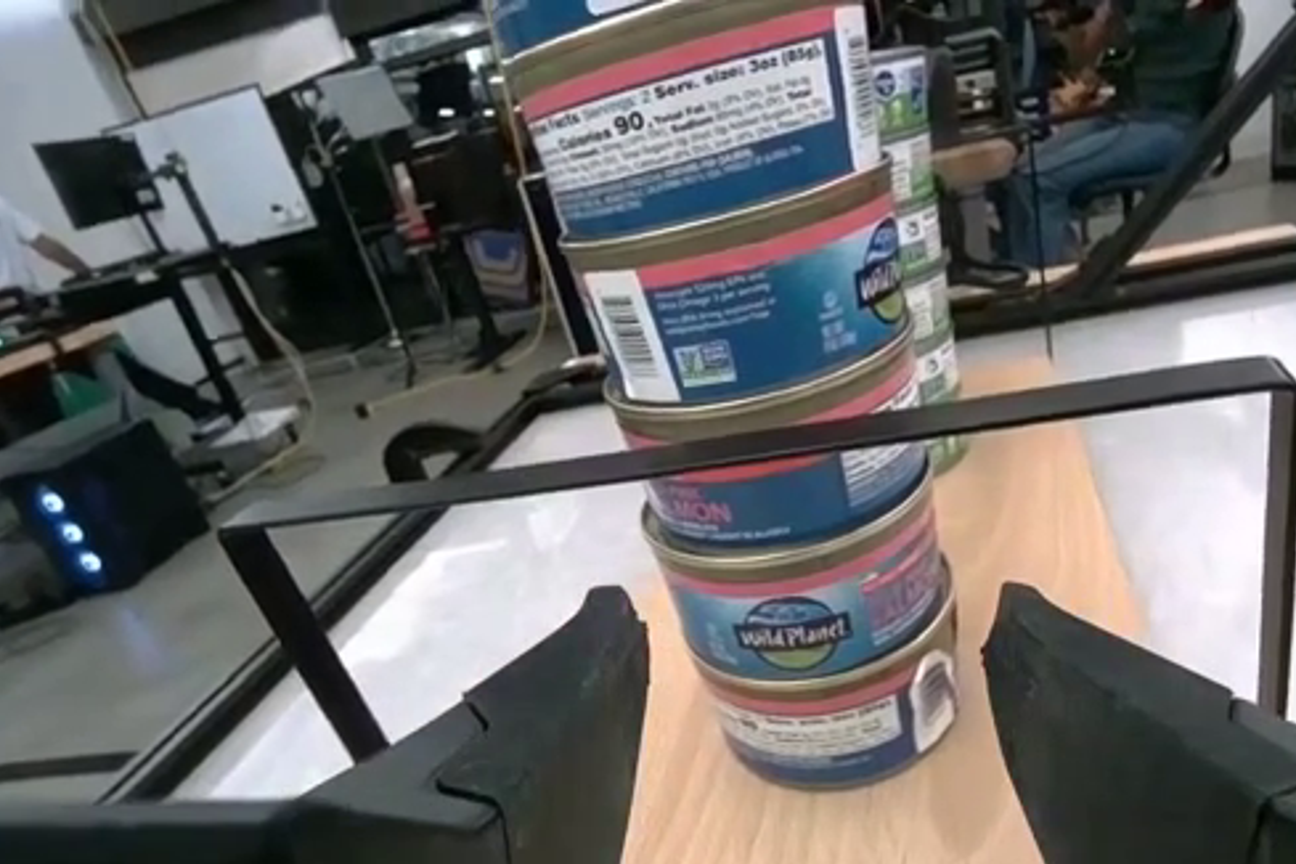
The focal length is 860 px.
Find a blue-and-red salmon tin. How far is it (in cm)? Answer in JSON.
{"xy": [701, 107], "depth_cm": 17.7}
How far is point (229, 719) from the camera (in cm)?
46.7
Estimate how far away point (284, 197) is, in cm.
442.9
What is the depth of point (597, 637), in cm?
9.0
